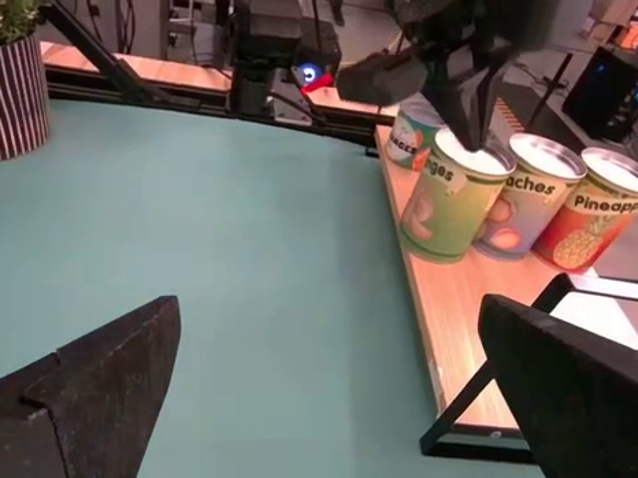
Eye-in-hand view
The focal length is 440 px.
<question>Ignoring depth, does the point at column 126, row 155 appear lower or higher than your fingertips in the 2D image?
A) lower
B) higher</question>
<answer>B</answer>
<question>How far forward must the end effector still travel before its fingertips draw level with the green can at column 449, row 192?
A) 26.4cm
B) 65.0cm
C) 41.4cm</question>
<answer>A</answer>
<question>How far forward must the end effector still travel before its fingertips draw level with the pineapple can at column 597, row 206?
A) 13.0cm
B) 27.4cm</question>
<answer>B</answer>
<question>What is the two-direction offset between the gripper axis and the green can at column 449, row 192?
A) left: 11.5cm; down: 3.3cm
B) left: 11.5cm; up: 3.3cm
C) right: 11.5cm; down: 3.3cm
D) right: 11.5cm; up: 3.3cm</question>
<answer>C</answer>
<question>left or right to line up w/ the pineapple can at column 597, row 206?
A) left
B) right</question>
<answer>B</answer>
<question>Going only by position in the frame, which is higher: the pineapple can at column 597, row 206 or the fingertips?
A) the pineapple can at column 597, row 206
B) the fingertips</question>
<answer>A</answer>
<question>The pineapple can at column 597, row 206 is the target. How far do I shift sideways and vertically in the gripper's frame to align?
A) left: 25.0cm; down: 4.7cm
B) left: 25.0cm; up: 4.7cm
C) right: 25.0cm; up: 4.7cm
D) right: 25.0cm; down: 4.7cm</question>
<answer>D</answer>
